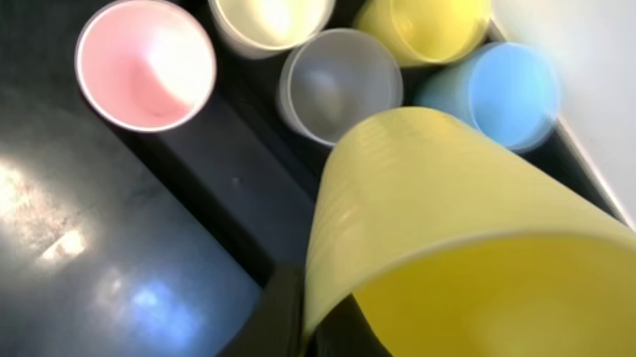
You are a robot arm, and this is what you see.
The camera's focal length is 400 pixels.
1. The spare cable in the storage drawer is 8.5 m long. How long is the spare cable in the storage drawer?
8.5 m
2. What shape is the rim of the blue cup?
Round
3. Given the point @ (220,169) and the pink cup @ (146,62), return the one closer to the camera.
pink cup
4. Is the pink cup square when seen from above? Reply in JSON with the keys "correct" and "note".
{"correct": false, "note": "The pink cup is round, not square."}
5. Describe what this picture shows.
Several plastic cups in different colours sit on a dark surface, with a yellow cup very close to the camera and the dark tips of a gripper at the bottom edge.
